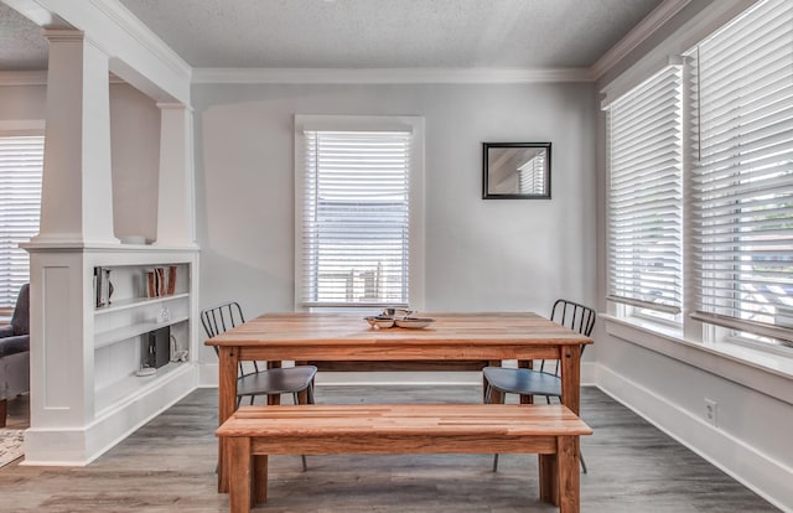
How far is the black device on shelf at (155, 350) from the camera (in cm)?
375.2
